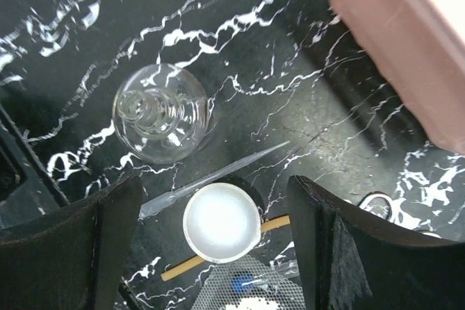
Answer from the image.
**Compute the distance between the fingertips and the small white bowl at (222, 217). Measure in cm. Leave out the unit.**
11.8

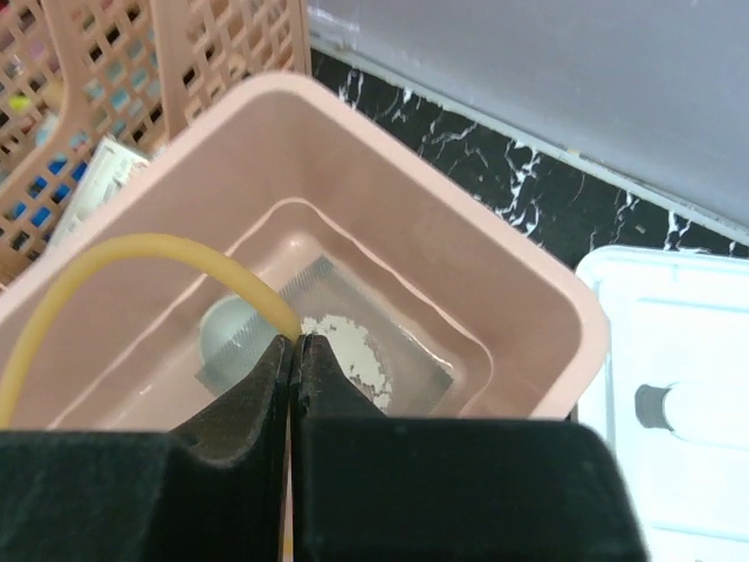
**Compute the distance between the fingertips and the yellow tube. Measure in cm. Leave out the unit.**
16.4

